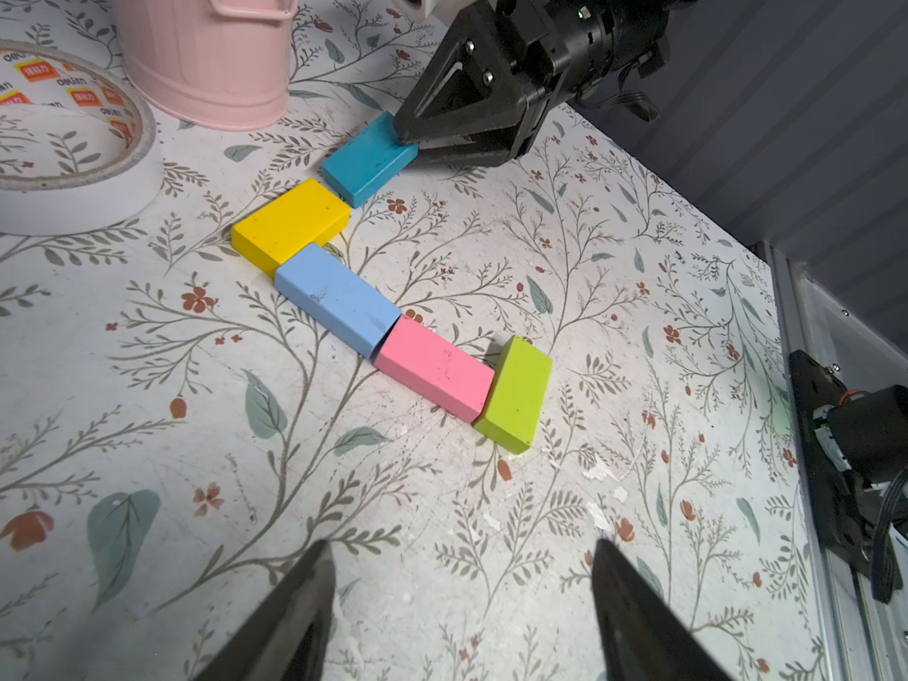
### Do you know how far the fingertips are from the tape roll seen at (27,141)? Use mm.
269 mm

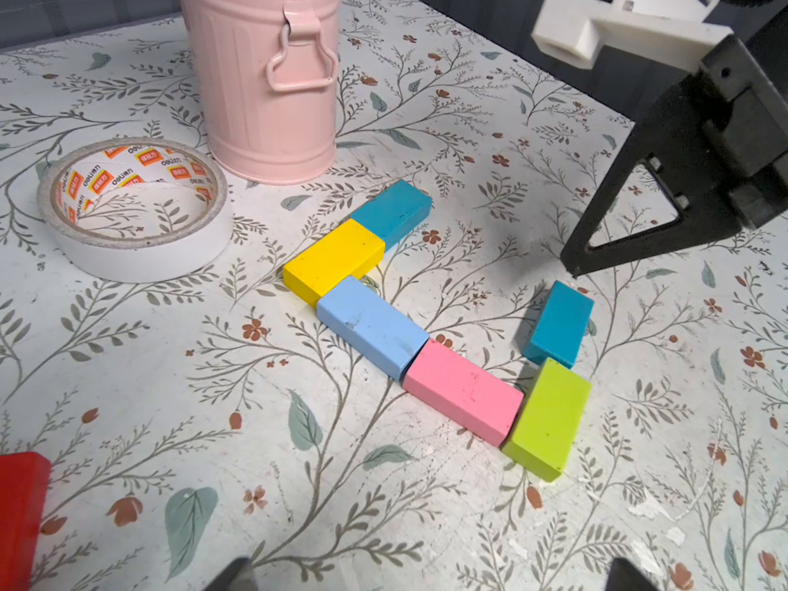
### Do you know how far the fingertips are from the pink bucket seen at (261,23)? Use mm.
263 mm

